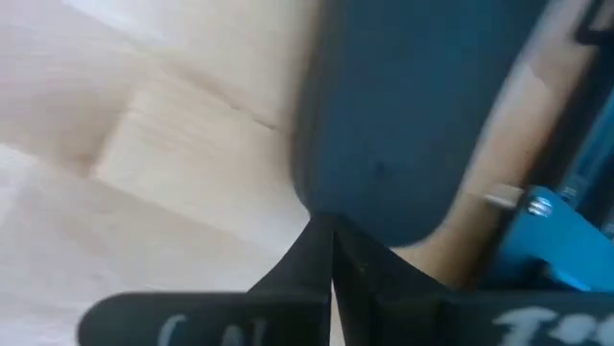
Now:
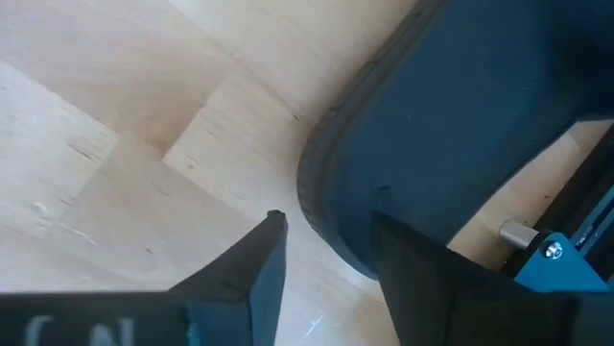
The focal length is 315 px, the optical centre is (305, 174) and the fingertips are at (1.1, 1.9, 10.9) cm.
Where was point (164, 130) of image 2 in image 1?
[85, 143]
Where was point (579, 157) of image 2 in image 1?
[554, 101]
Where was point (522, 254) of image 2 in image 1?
[509, 214]
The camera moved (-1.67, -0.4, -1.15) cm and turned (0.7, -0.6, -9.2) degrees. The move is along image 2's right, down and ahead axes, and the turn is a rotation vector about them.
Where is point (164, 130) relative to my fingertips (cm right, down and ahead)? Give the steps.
In image 1: (85, 143)
Lens distortion: small
Without the rotation = (85, 143) rotated by (-0.7, 0.6, 9.2) degrees = (98, 113)
Shift in x = 98 − 164 = -66 px
Pixels from centre = 98 − 305 = -207 px
Depth = (focal length × move right − pixels from centre × move ahead) / shift = (315 × (-1.67) − (-207) × (-1.15)) / (-66) = (-526.05 − 238.05) / (-66) = -764.1 / (-66) = 11.6 cm
Right of the camera = (x − centre x) × depth / focal length = (164 − 305) × 11.6 / 315 = -5.2 cm
Down from the camera = (y − centre y) × depth / focal length = (130 − 174) × 11.6 / 315 = -1.6 cm
From the fingertips = (right, down, depth) − fingertips = (-5.2, -1.6, 11.6) − (1.1, 1.9, 10.9) = (-6.3, -3.5, 0.7) cm
Is that point where the fingertips would close? no
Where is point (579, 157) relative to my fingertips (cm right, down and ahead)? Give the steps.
In image 1: (554, 101)
Lens distortion: small, but there's too little parallax to triangulate reliably
Estimated depth ≈ 18.7 cm
Right of the camera ≈ 16.6 cm
Down from the camera ≈ -1.0 cm
From the fingertips = (right, down, depth) − fingertips = (16.6, -1.0, 18.7) − (1.1, 1.9, 10.9) = (15.5, -2.9, 7.8) cm
Is that point where the fingertips would close? no
